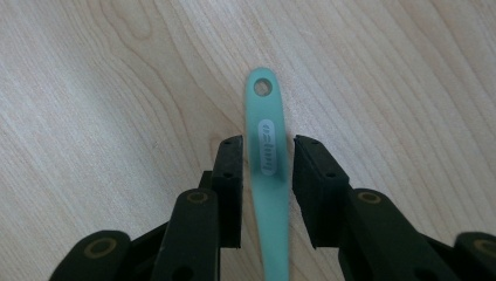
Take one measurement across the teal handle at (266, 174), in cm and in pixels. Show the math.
True size ≈ 1.5 cm
Edges: (250, 176), (288, 173)
Apparent size = √((288 - 250)² + (176 - 173)²) = 38 px
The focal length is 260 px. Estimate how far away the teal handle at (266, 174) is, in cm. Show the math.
Distance = focal length × true size / apparent size = 260 × 1.5 / 38 = 10.3 cm
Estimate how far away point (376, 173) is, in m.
0.12
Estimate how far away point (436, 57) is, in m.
0.12
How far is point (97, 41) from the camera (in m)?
0.11
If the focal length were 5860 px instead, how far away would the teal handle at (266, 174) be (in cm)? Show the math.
Distance = focal length × true size / apparent size = 5860 × 1.5 / 38 = 231.3 cm
